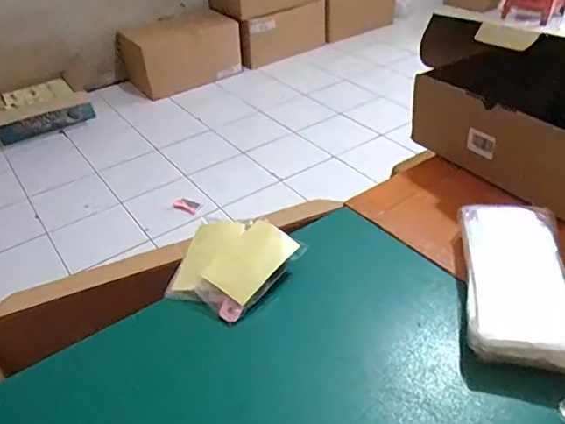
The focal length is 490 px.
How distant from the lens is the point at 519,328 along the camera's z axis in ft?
1.327

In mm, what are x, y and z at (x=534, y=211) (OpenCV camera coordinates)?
(263, 0, 512)

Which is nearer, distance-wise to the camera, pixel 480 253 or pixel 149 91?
pixel 480 253

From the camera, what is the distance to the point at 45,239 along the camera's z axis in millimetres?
1871

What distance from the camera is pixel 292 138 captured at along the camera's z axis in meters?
2.221

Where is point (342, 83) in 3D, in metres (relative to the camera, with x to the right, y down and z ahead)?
(0.344, -0.730, 2.794)

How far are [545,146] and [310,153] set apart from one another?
1.629m

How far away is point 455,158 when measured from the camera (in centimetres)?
64.2

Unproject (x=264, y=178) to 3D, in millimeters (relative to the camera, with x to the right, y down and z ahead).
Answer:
(-80, -146, 2132)

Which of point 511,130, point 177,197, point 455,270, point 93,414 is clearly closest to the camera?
point 93,414

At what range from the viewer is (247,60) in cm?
276.6

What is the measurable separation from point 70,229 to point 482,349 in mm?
1809

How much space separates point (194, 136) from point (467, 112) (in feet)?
6.503

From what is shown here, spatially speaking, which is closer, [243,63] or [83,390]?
[83,390]

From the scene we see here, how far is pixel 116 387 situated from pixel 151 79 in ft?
7.892

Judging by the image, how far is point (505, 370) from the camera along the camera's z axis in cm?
41.1

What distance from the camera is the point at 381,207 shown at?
60.2 cm

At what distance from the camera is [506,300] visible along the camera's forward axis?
42.8 centimetres

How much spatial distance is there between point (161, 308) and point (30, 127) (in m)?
2.273

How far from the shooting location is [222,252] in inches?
20.09

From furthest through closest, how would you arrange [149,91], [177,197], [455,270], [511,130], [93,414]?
[149,91] → [177,197] → [511,130] → [455,270] → [93,414]

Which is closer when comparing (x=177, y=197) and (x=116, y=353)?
(x=116, y=353)

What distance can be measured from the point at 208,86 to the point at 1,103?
1.038m
